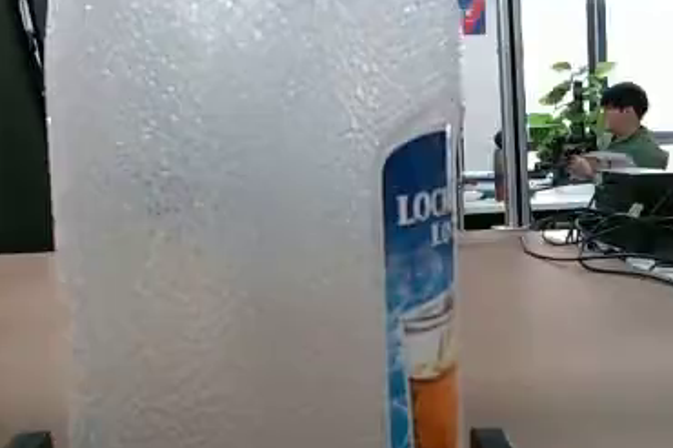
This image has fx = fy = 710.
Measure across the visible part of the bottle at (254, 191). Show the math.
Physical size ≈ 7.7 cm
Edge pixels: (53, 195), (455, 189)
Size in the image = √((455 − 53)² + (195 − 189)²) = 402 px
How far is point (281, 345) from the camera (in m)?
0.12
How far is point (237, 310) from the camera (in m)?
0.12
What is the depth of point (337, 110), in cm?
12.3
